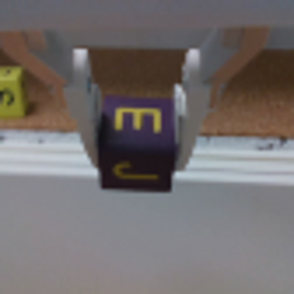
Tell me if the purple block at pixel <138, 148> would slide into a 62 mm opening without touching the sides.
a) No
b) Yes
b
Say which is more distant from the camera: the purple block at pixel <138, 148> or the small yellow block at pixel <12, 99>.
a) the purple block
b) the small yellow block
b
